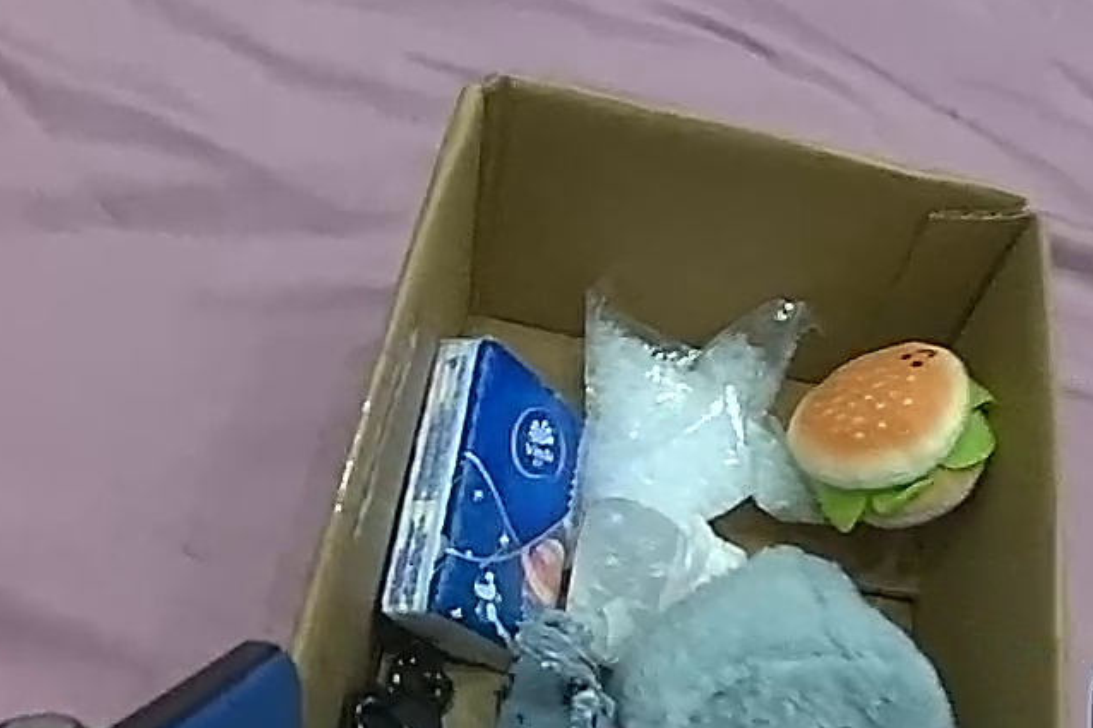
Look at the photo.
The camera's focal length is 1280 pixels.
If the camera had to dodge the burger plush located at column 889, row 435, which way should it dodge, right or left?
left

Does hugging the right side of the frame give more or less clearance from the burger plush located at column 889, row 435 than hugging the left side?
less

